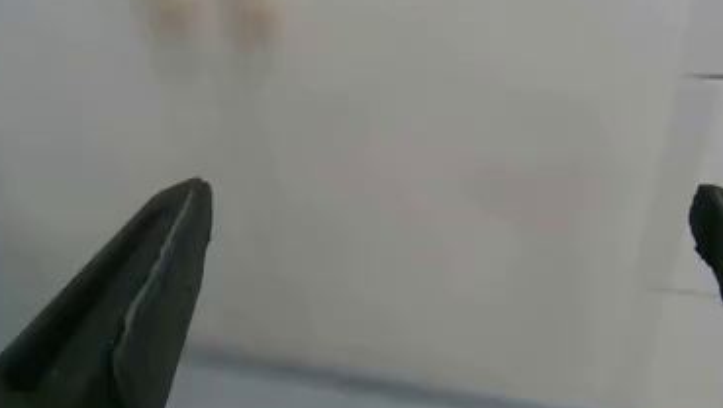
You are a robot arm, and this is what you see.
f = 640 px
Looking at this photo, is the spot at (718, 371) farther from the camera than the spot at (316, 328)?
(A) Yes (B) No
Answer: B
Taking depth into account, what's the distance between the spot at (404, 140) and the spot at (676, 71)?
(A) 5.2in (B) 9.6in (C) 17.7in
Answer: B
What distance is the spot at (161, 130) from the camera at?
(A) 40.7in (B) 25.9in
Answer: B
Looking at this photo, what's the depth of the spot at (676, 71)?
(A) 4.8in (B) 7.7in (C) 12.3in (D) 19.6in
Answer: D
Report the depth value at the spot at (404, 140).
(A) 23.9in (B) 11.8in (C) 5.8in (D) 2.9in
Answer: A
